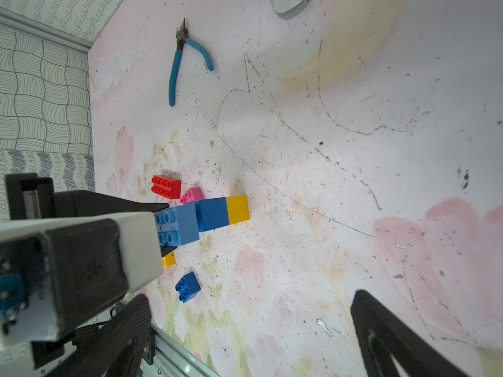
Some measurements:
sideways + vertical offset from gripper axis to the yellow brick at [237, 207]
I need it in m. left 0.015 / down 0.053
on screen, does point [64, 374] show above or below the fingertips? Below.
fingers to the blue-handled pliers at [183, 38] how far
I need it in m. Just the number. 0.384
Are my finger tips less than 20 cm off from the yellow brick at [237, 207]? Yep.
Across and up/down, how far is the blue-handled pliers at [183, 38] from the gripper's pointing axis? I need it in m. left 0.110 / up 0.133
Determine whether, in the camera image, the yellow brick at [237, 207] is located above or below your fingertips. Above.
